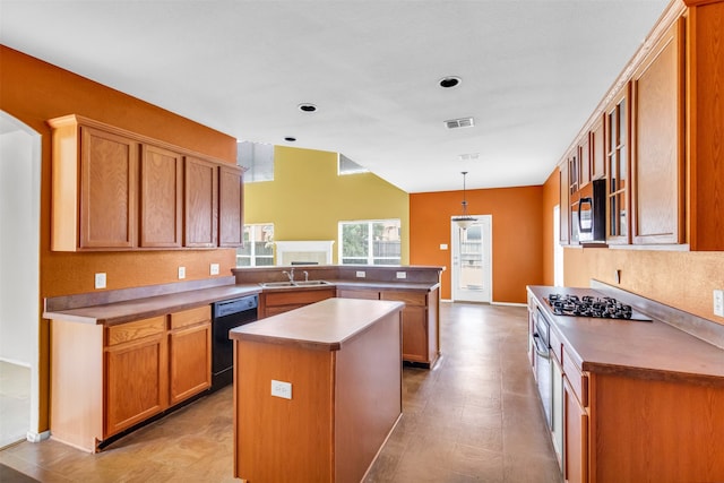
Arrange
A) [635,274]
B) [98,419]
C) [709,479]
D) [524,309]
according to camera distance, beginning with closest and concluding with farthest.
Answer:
[709,479]
[98,419]
[635,274]
[524,309]

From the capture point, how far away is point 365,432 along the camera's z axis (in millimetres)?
2062

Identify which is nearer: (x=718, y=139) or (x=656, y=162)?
(x=718, y=139)

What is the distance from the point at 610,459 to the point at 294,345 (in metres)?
1.42

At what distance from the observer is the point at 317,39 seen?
2.05 m

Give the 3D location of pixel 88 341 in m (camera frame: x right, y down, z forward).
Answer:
(-1.77, 0.64, 2.26)

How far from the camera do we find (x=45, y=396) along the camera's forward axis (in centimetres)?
242

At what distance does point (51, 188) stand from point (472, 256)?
6.90m

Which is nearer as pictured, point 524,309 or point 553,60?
point 553,60

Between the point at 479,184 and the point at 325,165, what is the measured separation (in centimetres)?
379

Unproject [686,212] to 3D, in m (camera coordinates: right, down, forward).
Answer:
(1.29, -0.12, 1.39)

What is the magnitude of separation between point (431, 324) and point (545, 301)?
1.31 m

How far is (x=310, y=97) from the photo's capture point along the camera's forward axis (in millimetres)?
2865

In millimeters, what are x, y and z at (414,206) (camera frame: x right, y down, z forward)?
(1201, -801, 7980)

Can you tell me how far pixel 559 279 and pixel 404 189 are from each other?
343cm

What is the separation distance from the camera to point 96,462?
216 cm

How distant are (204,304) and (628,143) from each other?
3174mm

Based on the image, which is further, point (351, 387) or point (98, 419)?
point (98, 419)

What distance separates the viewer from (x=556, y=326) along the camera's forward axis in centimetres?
206

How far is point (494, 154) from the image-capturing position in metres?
4.64

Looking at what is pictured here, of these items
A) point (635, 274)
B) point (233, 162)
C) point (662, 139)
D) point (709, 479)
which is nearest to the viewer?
point (709, 479)

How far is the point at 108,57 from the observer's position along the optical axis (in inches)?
91.5

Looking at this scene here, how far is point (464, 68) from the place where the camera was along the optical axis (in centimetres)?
238
